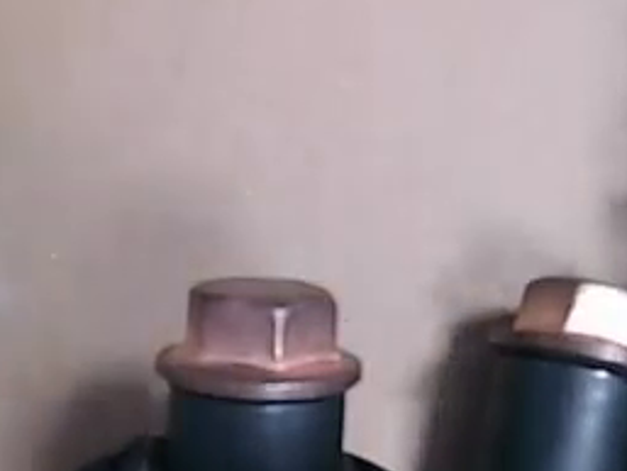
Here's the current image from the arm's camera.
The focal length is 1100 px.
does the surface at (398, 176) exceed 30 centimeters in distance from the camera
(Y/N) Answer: N
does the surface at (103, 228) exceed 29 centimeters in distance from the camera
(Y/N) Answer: N
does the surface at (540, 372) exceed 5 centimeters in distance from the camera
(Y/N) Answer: Y
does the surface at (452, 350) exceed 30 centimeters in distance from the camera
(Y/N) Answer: N
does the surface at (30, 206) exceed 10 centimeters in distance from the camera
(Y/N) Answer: Y
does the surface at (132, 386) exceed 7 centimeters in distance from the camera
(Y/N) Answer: Y
